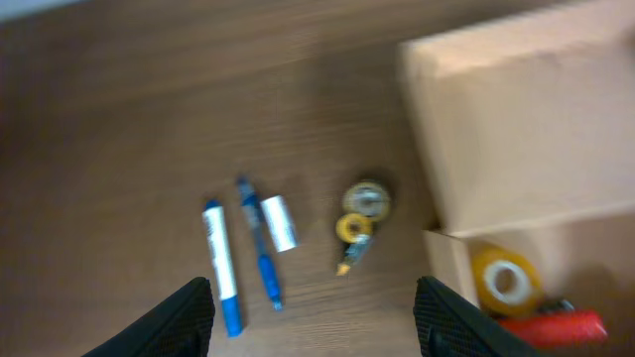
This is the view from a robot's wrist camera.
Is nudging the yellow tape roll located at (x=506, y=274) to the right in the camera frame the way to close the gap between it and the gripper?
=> no
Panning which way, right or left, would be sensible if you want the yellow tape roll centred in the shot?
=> right
